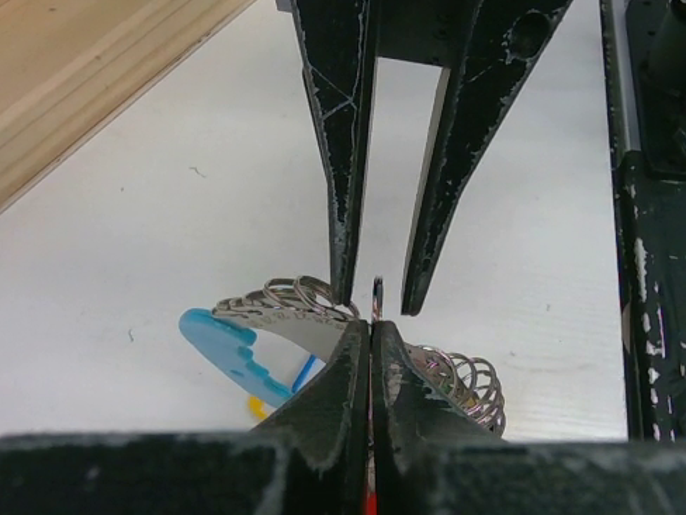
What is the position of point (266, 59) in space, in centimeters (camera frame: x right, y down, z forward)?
(-6.7, -17.3, 48.5)

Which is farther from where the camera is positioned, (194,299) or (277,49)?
(277,49)

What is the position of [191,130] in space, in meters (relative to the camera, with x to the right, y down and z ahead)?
(-0.121, -0.103, 0.451)

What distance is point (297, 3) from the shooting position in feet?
0.359

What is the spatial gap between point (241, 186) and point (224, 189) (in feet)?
0.042

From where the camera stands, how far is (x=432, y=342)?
0.332m

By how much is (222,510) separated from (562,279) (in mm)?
345

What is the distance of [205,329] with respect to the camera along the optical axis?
0.669 ft

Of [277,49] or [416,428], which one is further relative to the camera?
[277,49]

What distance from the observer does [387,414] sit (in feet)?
0.273

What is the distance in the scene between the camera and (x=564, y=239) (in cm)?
35.8

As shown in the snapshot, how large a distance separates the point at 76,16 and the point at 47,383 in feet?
1.222

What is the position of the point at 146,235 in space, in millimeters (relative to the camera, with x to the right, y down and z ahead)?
(-139, -16, 400)

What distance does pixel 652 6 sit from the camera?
0.451m

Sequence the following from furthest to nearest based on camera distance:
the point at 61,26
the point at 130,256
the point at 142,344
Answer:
1. the point at 61,26
2. the point at 130,256
3. the point at 142,344

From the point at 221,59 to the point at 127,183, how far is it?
14.6 centimetres

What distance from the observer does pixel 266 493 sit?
1.26 inches

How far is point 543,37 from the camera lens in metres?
0.107

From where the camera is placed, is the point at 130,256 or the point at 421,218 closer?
the point at 421,218

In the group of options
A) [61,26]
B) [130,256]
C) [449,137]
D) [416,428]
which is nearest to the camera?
[416,428]

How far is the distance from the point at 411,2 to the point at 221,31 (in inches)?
16.66

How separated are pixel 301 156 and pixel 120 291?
0.528ft

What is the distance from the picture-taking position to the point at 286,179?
16.21 inches
